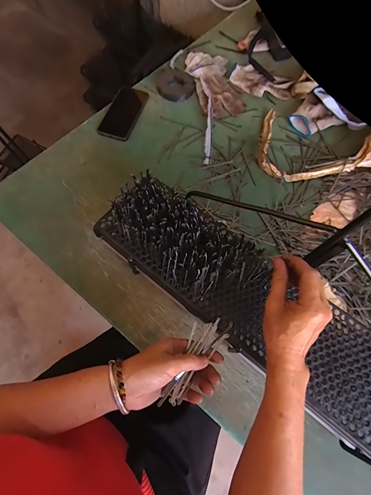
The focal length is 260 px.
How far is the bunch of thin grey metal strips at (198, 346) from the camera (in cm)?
35.7
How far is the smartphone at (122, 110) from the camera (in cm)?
64.2
